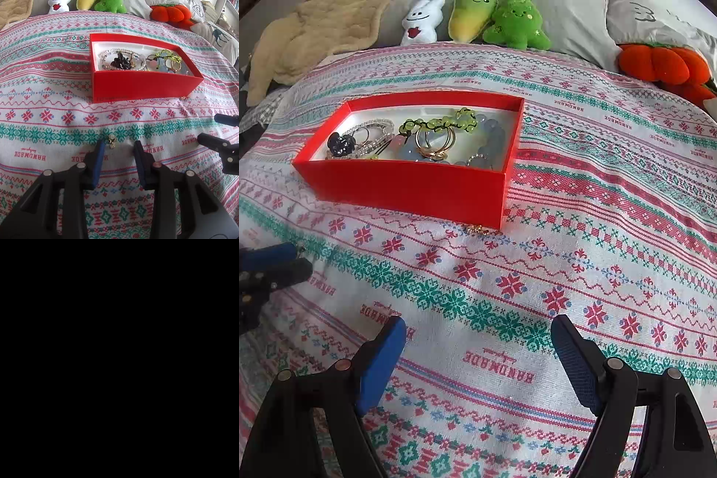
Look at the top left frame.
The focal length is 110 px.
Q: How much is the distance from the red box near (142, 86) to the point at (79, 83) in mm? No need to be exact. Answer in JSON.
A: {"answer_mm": 91}
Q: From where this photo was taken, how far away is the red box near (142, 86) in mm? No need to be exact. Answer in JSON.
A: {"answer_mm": 138}
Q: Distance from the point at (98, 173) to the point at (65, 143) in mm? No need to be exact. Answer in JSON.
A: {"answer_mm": 57}
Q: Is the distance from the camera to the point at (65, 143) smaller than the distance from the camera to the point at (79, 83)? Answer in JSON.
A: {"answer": true}
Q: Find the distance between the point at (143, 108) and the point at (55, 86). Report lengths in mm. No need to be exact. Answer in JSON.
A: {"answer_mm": 126}
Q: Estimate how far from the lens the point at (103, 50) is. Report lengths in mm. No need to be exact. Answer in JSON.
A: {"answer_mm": 147}
